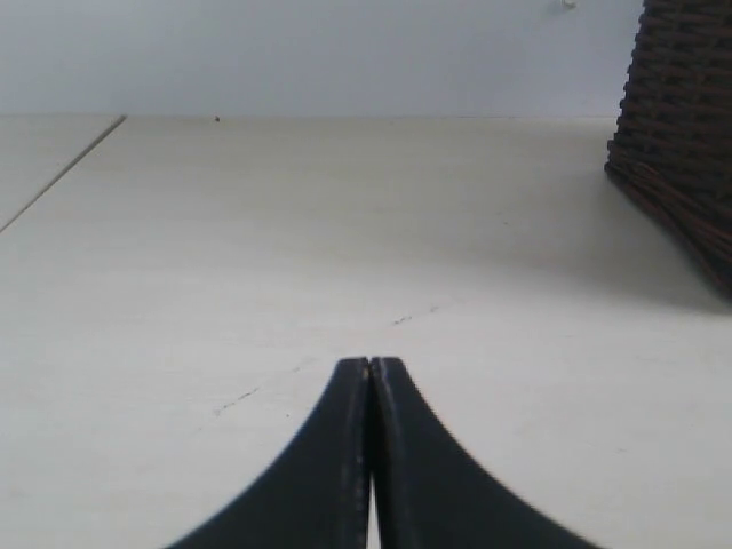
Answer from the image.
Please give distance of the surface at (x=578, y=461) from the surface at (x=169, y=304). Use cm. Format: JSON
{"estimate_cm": 27.5}

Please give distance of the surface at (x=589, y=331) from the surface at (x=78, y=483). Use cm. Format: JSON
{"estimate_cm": 30.5}

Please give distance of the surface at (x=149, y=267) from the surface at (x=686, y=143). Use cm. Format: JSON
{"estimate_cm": 41.1}

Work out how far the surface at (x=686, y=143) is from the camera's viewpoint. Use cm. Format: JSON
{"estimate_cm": 41.7}

